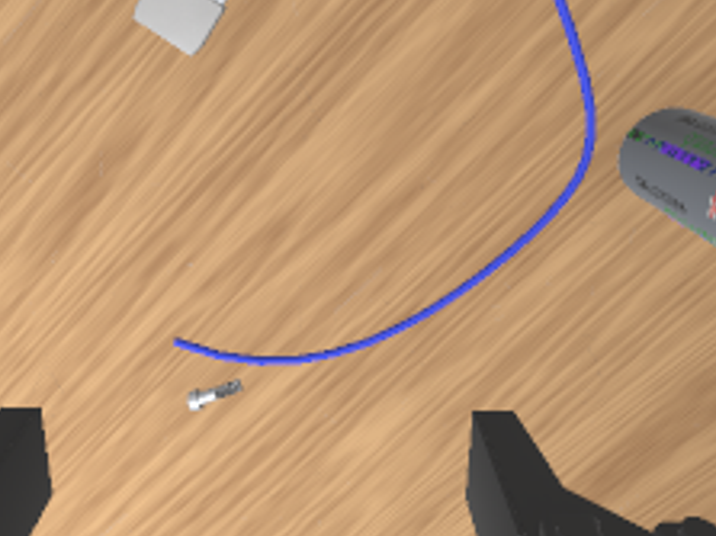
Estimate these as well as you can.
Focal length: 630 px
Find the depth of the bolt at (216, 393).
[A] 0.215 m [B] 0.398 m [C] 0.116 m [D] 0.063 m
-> B
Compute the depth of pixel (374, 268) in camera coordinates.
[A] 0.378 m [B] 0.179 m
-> A
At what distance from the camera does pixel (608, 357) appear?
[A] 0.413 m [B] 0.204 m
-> A
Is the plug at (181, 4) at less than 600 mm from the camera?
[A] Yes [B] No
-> A
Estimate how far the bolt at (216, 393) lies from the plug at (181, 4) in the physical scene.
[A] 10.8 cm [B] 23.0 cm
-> B
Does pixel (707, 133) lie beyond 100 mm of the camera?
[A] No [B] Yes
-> B
